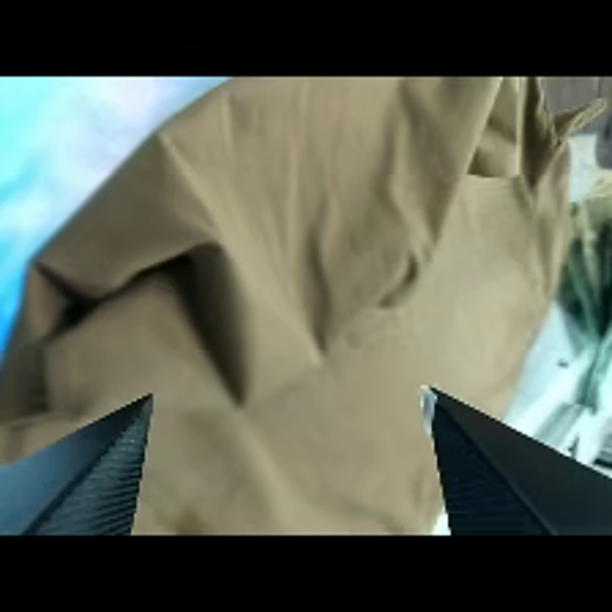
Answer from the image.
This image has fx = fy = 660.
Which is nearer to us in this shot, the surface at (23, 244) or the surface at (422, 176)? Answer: surface at (23, 244)
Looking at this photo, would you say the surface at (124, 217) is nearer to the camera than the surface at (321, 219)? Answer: Yep.
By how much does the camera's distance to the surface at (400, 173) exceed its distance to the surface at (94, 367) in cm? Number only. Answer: 17.0
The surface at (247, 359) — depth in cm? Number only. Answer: 37.3
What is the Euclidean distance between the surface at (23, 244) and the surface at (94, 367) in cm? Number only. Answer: 6.7
